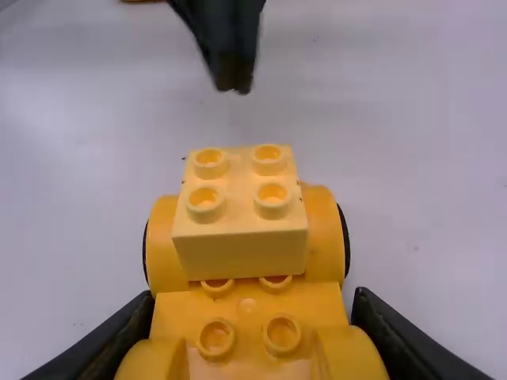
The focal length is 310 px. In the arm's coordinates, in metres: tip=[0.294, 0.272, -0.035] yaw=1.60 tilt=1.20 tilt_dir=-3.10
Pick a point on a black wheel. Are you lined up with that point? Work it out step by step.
Black wheel: at (346, 241)
Spot straight below the gripper: (256, 307)
Error right in the image ≈ 0.028 m
Error up in the image ≈ 0.014 m
Image right, in the arm's axes = (cos(yaw), sin(yaw)) = (cos(1.60), sin(1.60)) = (-0.029, 1.000)
Image up, in the arm's axes = (-sin(yaw), cos(yaw)) = (-1.000, -0.029)
Move = error right × image right + error up × image up = 0.028 × (-0.029, 1.000) + 0.014 × (-1.000, -0.029) = (-0.015, 0.028) m
Target = tip + move = (0.294, 0.272) + (-0.015, 0.028) = (0.279, 0.300) m
Distance to move = √((-0.015)² + 0.028²) = 0.032 m
Lined up (within 0.02 m)? 0.032 ≥ 0.02, so no
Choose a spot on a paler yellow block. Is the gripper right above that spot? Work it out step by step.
Paler yellow block: at (242, 253)
Spot straight below the gripper: (256, 307)
Error right in the image ≈ -0.002 m
Error up in the image ≈ 0.001 m
Image right, in the arm's axes = (cos(yaw), sin(yaw)) = (cos(1.60), sin(1.60)) = (-0.029, 1.000)
Image up, in the arm's axes = (-sin(yaw), cos(yaw)) = (-1.000, -0.029)
Move = error right × image right + error up × image up = -0.002 × (-0.029, 1.000) + 0.001 × (-1.000, -0.029) = (-0.001, -0.002) m
Target = tip + move = (0.294, 0.272) + (-0.001, -0.002) = (0.293, 0.270) m
Distance to move = √((-0.001)² + (-0.002)²) = 0.002 m
Lined up (within 0.02 m)? 0.002 < 0.02, so yes
